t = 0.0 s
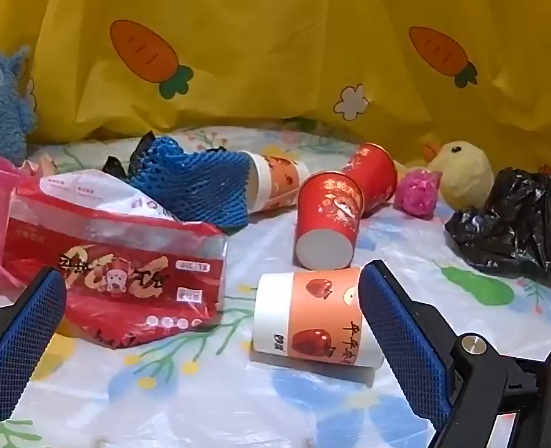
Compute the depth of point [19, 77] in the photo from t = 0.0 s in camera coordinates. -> Depth: 0.443 m.
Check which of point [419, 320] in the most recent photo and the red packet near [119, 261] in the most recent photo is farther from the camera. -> The red packet near [119, 261] in the most recent photo, I'd say.
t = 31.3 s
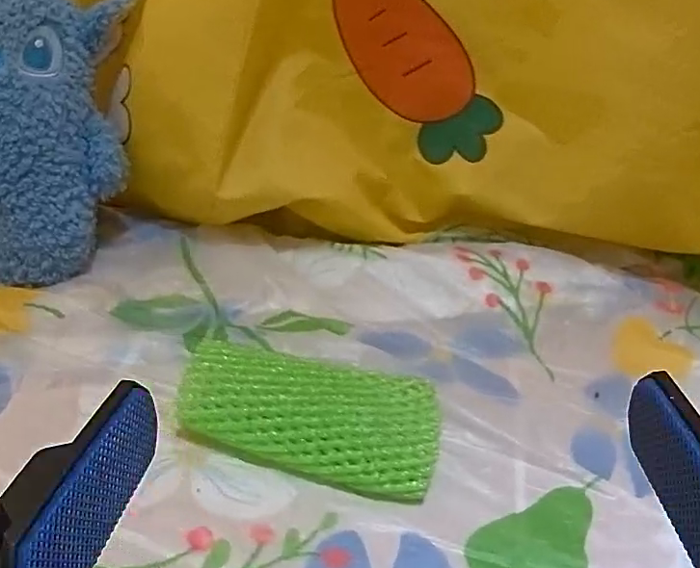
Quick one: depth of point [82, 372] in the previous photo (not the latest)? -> Roughly 0.199 m from the viewpoint.
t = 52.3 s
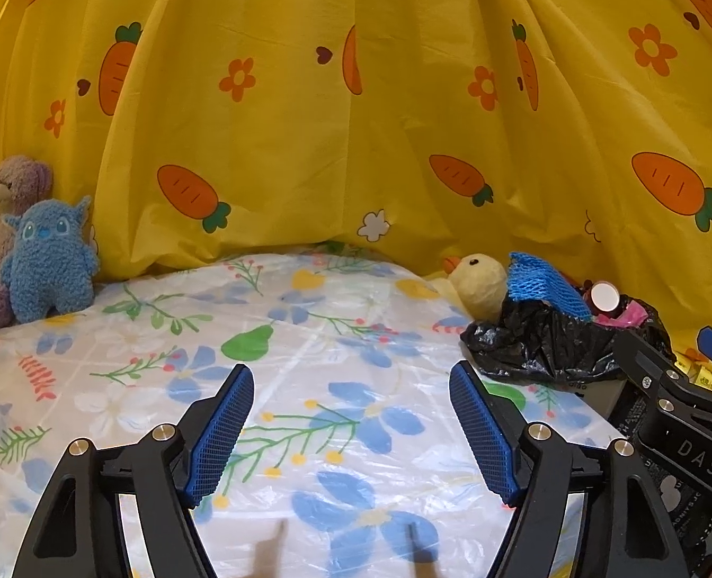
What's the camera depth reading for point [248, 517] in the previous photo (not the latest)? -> It's about 0.240 m away.
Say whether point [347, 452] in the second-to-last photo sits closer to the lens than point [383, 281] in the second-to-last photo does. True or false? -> True
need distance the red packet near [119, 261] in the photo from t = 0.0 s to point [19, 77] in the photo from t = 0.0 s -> Somewhere around 0.431 m.
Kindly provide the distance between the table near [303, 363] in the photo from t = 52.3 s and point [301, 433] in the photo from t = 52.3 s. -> approx 0.107 m
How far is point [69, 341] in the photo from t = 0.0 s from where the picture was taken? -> Roughly 0.218 m from the viewpoint.
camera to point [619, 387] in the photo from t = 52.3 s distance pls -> 0.301 m or so.
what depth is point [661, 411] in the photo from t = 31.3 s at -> 0.093 m or so.
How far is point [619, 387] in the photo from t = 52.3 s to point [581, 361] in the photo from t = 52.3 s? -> 0.091 m
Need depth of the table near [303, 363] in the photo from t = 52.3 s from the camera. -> Approximately 0.356 m.
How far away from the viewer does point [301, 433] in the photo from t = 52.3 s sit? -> Its depth is about 0.257 m.
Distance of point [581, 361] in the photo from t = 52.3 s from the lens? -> I'd estimate 0.301 m.
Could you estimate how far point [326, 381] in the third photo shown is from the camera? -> Depth: 0.327 m.
